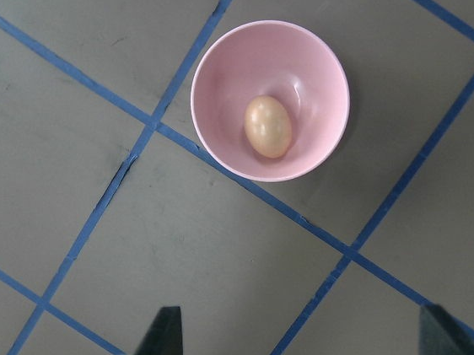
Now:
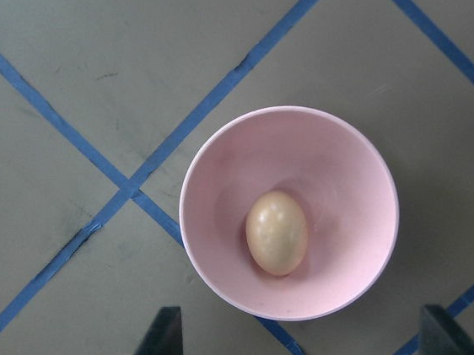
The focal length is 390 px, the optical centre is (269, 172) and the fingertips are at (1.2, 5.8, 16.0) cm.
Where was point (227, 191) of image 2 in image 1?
[225, 106]
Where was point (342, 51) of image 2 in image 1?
out of view
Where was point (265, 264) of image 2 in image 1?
[263, 150]
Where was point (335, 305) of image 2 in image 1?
[316, 162]
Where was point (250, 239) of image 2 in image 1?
[248, 135]
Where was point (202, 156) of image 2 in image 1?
[199, 75]
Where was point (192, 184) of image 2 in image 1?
[197, 100]
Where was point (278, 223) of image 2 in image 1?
[266, 117]
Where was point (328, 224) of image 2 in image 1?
[305, 114]
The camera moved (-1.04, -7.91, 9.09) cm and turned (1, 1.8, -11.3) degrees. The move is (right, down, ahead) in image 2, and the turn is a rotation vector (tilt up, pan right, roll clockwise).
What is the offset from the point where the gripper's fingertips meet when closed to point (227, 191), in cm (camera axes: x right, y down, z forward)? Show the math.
Same point in image 1: (225, 106)
Lens distortion: small
Without the rotation = (225, 106) rotated by (-1, -1.8, 11.3) degrees = (226, 104)
Shift in y = 104 - 191 = -87 px
Pixels from centre = 104 - 172 = -68 px
Depth = (focal length · move down - pixels from centre · move ahead) / shift = (390 · (-7.91) - (-68) · 9.09) / (-87) = (-3084.9 - (-618.12)) / (-87) = -2466.78 / (-87) = 28.4 cm
Right of the camera = (x - centre x) · depth / focal length = (227 - 269) · 28.4 / 390 = -3.1 cm
Down from the camera = (y - centre y) · depth / focal length = (191 - 172) · 28.4 / 390 = 1.4 cm
From the fingertips = (right, down, depth) - fingertips = (-3.1, 1.4, 28.4) - (1.2, 5.8, 16.0) = (-4.3, -4.4, 12.4) cm
Between the fingers? no
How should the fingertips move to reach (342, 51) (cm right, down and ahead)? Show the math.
Same point in image 1: out of view, so can't triangulate
Depth by eye ≈ 28.0 cm
Right of the camera = (x - centre x) · depth / focal length = (342 - 269) · 28.0 / 390 = 5.2 cm
Down from the camera = (y - centre y) · depth / focal length = (51 - 172) · 28.0 / 390 = -8.7 cm
From the fingertips = (right, down, depth) - fingertips = (5.2, -8.7, 28.0) - (1.2, 5.8, 16.0) = (4.0, -14.5, 12.0) cm
Between the fingers? no
